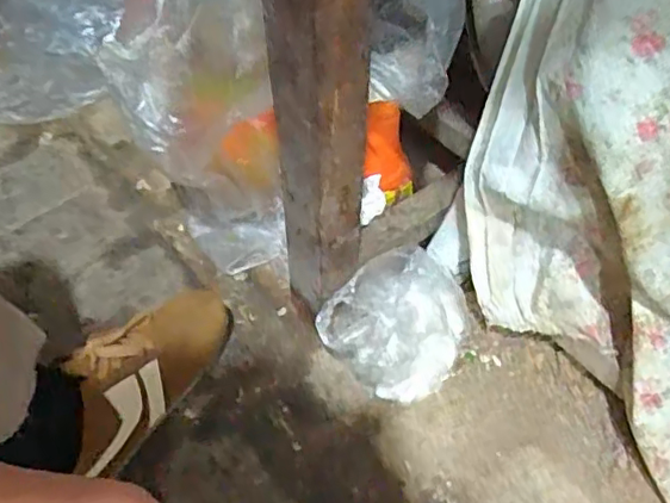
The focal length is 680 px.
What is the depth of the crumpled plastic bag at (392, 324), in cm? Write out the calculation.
Opposite edges: (451, 274), (353, 374)
Physical span ≈ 14.0 cm
Apparent span = √((451 - 353)² + (374 - 274)²) = 140 px
Distance = focal length · physical span / apparent span = 680 · 14.0 / 140 = 68.0 cm
